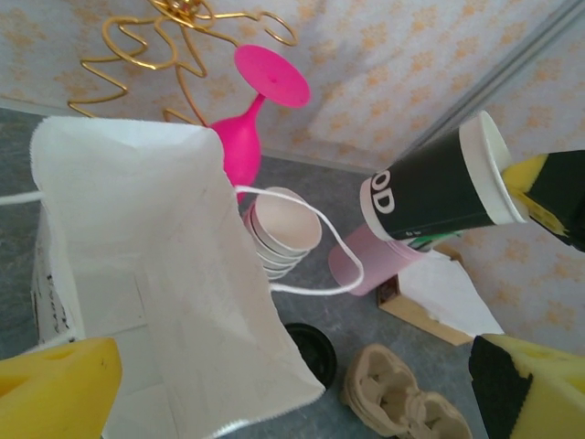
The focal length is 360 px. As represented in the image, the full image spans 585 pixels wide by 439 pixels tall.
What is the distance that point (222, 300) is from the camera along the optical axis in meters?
0.299

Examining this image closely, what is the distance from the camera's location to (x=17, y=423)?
63mm

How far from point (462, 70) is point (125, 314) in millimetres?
791

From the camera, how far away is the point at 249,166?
14.68 inches

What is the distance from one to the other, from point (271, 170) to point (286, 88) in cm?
42.1

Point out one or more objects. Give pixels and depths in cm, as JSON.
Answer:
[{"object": "cup", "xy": [439, 187], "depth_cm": 26.5}]

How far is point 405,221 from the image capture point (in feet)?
0.966

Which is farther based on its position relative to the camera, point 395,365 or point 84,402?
point 395,365

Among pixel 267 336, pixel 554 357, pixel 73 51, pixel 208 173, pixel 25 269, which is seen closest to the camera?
pixel 554 357

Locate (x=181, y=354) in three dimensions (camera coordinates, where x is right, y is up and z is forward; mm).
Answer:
(-108, -135, 362)

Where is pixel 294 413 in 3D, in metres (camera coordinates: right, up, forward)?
(0.009, -0.257, 0.476)

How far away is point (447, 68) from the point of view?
0.747 metres

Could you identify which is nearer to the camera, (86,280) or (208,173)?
(208,173)

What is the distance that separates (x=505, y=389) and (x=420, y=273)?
0.703m

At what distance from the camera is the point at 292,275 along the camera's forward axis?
0.607 m

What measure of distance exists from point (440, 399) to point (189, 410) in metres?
0.379

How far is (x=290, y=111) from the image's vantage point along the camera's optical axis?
72.5 cm

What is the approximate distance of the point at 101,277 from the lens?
42.8 cm
